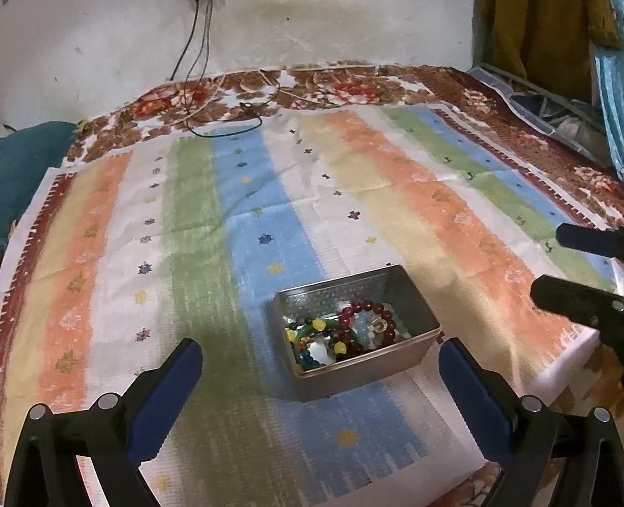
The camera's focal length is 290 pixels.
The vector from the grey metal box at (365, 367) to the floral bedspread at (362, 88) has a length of 94.0 cm.
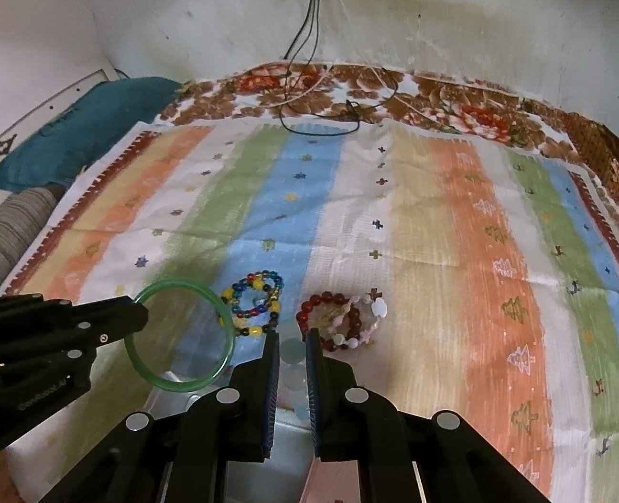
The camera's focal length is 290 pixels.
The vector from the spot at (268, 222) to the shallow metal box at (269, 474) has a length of 32.9 cm.
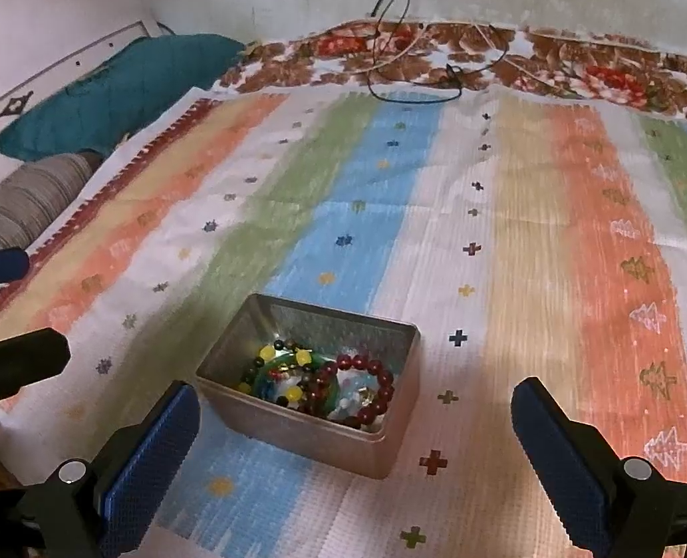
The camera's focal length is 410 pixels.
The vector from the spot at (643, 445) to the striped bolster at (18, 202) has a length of 96.9 cm.
